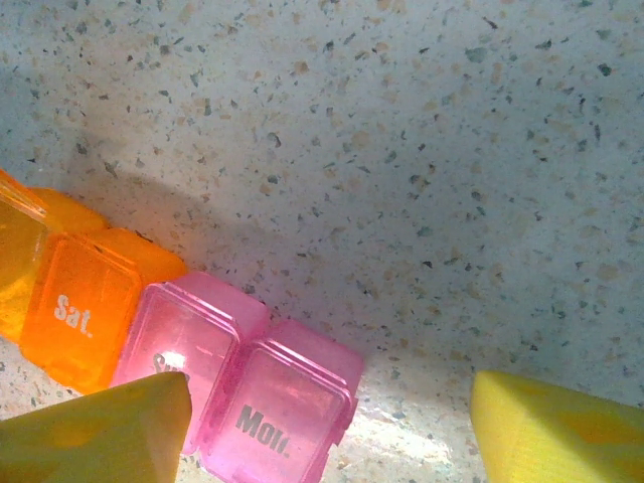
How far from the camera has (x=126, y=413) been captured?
0.229 ft

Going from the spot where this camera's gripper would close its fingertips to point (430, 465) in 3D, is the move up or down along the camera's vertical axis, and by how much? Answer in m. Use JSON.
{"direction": "down", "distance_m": 0.025}

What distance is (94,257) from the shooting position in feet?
0.322

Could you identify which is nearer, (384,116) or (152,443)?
(152,443)

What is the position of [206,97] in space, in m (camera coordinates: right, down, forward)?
(-0.032, -0.041, 0.109)

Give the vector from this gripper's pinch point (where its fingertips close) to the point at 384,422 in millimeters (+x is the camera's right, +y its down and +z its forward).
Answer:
(15, 14, 15)

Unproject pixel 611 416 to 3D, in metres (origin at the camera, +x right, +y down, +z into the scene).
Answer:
(0.051, 0.030, 0.069)

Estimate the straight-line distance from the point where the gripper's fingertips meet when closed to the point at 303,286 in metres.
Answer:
0.029

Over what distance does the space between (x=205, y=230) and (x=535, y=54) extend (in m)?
0.094

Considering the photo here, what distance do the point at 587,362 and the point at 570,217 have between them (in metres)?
0.035

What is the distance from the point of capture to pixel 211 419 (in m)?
0.095

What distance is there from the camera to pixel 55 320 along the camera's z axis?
0.102m

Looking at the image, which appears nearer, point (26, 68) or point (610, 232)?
point (610, 232)

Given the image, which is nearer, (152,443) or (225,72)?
(152,443)

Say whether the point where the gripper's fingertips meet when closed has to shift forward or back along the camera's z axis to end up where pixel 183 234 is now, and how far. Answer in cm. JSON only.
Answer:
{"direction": "forward", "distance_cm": 2.3}

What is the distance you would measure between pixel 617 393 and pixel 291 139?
0.101m

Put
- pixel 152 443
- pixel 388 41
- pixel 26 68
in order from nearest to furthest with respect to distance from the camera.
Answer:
pixel 152 443 < pixel 388 41 < pixel 26 68

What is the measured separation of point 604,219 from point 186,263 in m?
0.109

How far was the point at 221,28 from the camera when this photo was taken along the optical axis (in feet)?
0.346

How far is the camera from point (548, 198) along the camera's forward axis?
0.299 feet

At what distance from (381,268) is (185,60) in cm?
7.9

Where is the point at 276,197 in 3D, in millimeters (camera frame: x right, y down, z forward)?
(-13, -13, 107)

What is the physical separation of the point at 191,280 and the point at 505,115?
88 millimetres

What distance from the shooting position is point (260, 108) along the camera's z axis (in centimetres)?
10.5

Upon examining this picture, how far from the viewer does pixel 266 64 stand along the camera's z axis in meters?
0.104

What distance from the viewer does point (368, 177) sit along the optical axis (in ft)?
0.331

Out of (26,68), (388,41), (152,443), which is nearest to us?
(152,443)
